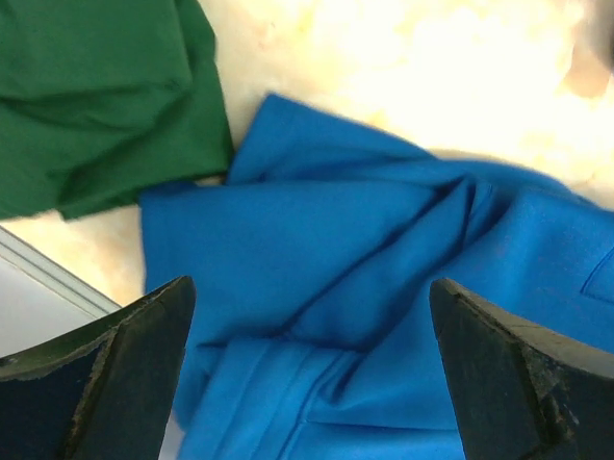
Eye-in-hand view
Depth of pixel column 474, row 393 from the viewer in inches? Roughly is fine. Return JSON.
Answer: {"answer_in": 4}
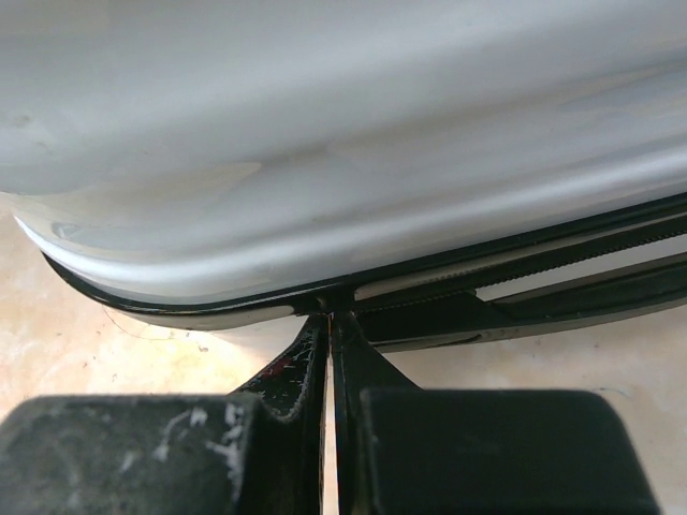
Depth of pixel column 43, row 92 from the viewer in inches? Roughly is fine. Return JSON.
Answer: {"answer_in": 4}
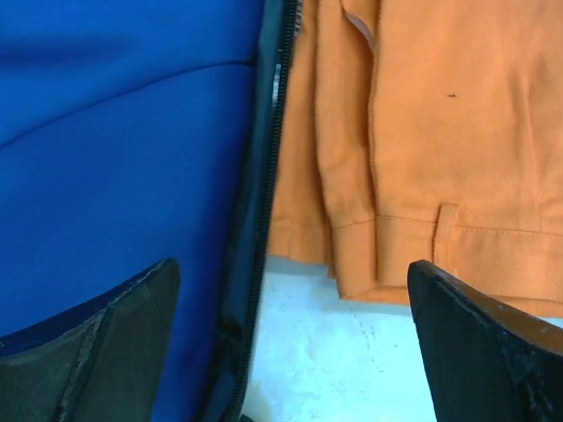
Depth of pixel column 56, row 153 from the viewer in inches? Roughly is fine. Return JSON.
Answer: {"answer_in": 9}
